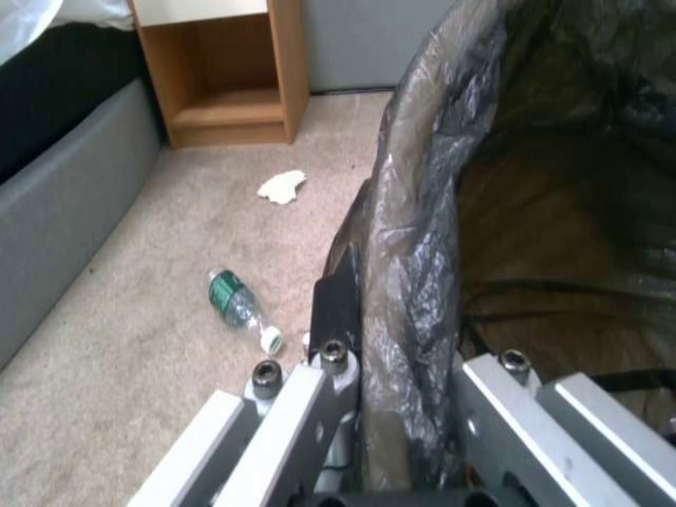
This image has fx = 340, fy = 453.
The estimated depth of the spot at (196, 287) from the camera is sixty-eight centimetres.
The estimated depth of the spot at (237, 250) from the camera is seventy-four centimetres.
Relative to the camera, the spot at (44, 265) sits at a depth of sixty-five centimetres.
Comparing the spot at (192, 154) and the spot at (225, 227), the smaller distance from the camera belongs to the spot at (225, 227).
